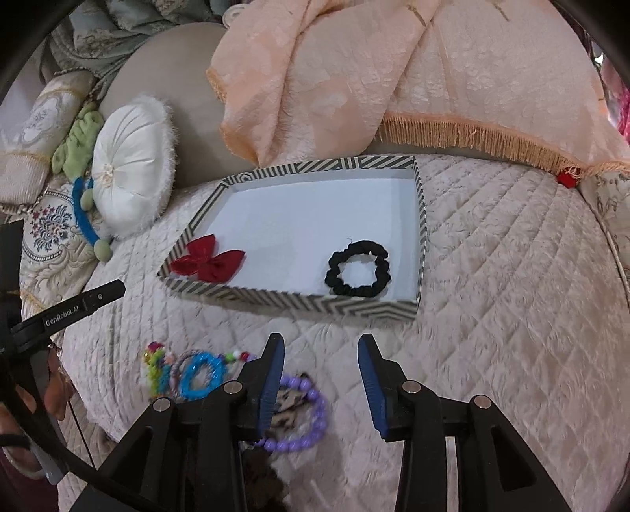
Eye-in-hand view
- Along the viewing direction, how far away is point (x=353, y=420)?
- 16.3 cm.
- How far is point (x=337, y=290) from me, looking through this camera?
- Around 22.2 cm.
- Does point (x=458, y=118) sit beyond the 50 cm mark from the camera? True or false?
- False
